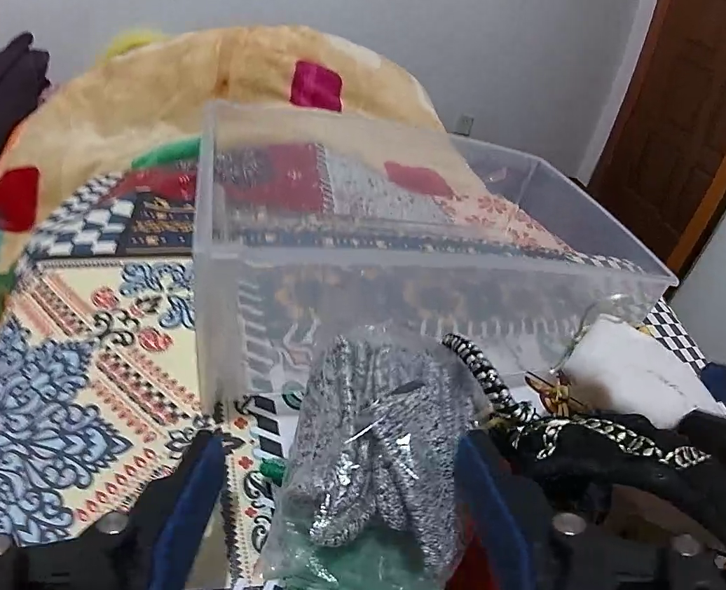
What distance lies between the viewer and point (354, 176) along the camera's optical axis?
28.4cm

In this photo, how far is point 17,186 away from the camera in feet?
1.29

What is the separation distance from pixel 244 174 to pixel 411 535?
22.8 cm

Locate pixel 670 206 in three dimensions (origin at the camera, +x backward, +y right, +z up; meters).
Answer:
(-1.587, 1.414, 0.435)

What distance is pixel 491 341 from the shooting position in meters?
0.18

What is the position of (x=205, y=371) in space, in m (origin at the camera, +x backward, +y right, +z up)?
(-0.145, -0.056, -0.027)

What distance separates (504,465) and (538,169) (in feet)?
0.93

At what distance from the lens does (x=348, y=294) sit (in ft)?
0.46

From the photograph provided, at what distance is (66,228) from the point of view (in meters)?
0.23

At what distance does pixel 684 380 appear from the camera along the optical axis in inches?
5.88

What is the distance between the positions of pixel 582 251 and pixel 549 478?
8.20 inches

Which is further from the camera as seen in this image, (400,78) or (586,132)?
(586,132)

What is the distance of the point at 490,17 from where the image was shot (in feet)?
4.53

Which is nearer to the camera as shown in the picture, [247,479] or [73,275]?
[247,479]

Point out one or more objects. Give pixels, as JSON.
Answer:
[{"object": "empty clear plastic storage box", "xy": [413, 268]}, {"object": "clear plastic bag", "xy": [378, 450]}]

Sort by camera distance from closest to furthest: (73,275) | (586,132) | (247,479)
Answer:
(247,479) < (73,275) < (586,132)

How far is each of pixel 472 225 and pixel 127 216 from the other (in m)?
0.26

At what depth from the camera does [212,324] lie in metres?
0.13
